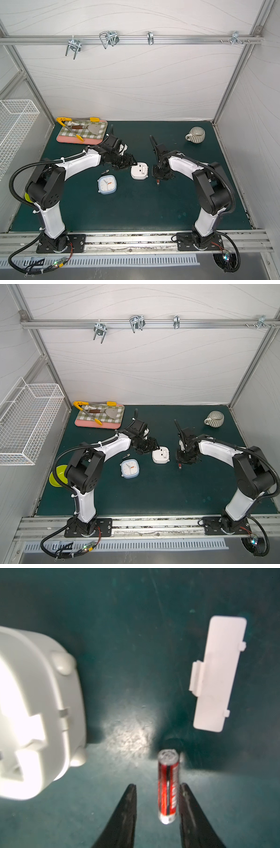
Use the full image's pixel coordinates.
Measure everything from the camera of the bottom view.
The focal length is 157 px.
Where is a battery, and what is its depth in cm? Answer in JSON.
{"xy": [168, 786], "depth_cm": 10.1}
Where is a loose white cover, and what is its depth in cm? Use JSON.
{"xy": [217, 677], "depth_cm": 8.9}
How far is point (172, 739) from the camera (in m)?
0.106
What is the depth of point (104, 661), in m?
0.101
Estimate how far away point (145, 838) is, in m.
0.141
